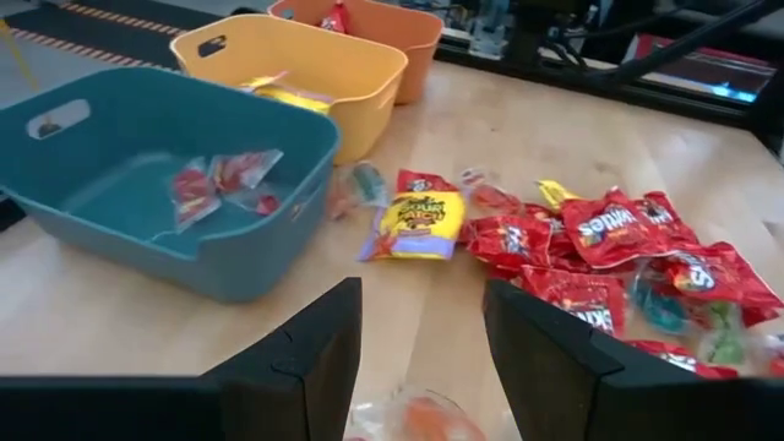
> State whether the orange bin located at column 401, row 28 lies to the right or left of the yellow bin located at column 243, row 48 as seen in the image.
right
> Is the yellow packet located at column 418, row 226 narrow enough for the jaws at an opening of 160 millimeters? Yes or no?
Yes.
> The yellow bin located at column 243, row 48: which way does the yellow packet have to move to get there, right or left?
left
